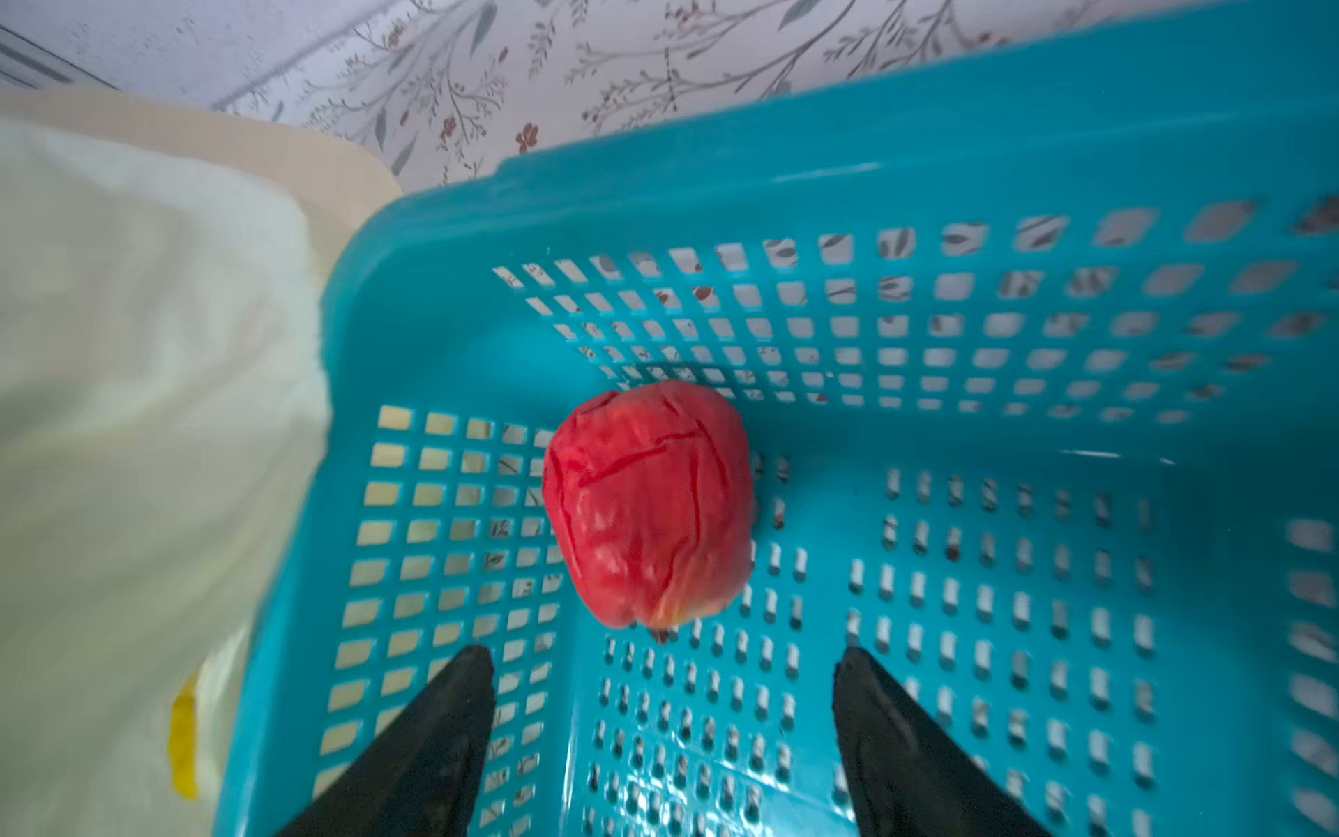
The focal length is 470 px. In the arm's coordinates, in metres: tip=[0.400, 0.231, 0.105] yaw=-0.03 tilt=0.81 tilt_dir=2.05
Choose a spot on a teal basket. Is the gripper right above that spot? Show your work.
Teal basket: at (992, 271)
Going straight down, the gripper lands at: (767, 605)
Error right in the picture ≈ 0.067 m
Error up in the picture ≈ 0.070 m
Picture right, in the arm's axes = (cos(yaw), sin(yaw)) = (cos(-0.03), sin(-0.03)) = (1.000, -0.030)
Picture up, in the arm's axes = (-sin(yaw), cos(yaw)) = (0.030, 1.000)
Move = error right × picture right + error up × picture up = 0.067 × (1.000, -0.030) + 0.070 × (0.030, 1.000) = (0.069, 0.068) m
Target = tip + move = (0.400, 0.231) + (0.069, 0.068) = (0.469, 0.299) m
Distance to move = √(0.069² + 0.068²) = 0.097 m
Lined up (within 0.02 m)? 0.097 ≥ 0.02, so no
